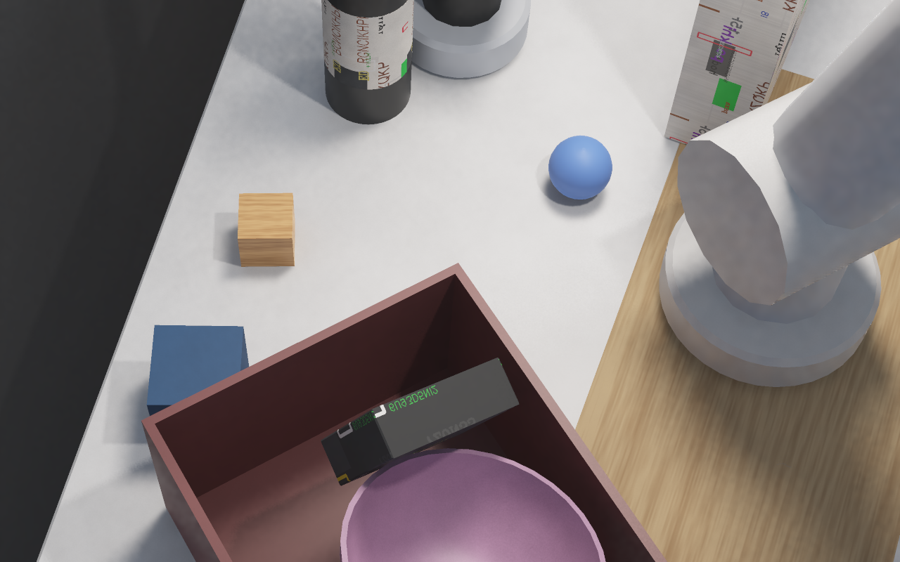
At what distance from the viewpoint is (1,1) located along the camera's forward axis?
1.08m

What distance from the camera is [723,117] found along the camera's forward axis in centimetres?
109.6

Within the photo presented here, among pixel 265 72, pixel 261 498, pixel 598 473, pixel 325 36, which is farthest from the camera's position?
pixel 265 72

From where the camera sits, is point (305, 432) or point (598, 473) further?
point (305, 432)

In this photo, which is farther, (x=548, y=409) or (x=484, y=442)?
(x=484, y=442)

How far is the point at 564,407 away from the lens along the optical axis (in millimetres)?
1031

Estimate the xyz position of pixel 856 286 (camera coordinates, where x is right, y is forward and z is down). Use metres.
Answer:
(0.259, 1.043, 0.003)

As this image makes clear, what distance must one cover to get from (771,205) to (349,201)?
31.9 cm

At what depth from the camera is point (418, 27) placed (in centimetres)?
113.6

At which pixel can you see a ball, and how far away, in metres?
(580, 167), 1.077 metres

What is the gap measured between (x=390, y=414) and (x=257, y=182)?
0.32 meters

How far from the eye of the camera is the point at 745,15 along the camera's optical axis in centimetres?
100.8

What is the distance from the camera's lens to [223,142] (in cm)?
112.3

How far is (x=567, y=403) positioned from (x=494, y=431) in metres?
0.06

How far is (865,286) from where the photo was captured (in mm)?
1043

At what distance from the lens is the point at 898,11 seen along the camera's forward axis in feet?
2.51

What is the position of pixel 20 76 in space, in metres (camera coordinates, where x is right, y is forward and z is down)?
(-0.301, 1.147, -0.143)

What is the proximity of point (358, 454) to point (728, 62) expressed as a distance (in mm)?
374
